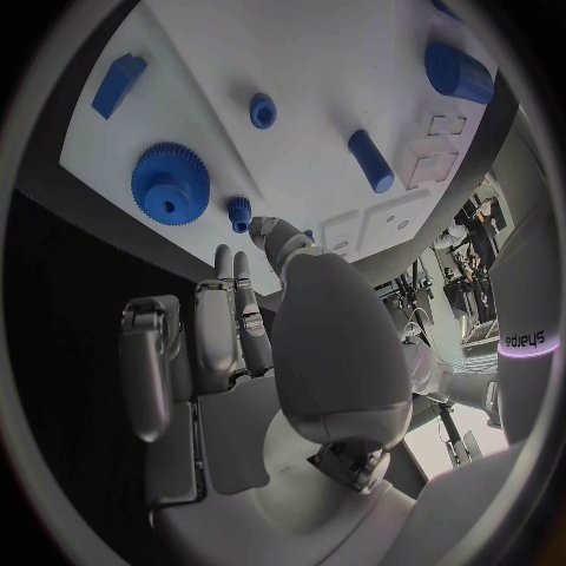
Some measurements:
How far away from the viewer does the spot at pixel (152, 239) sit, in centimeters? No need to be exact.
14 centimeters
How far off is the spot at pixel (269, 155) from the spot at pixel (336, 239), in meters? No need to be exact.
0.16 meters
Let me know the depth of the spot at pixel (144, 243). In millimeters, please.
137 millimeters
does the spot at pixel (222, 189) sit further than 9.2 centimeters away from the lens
Yes
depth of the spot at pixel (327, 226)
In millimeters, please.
192 millimeters
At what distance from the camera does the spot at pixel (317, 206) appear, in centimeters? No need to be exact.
17 centimeters
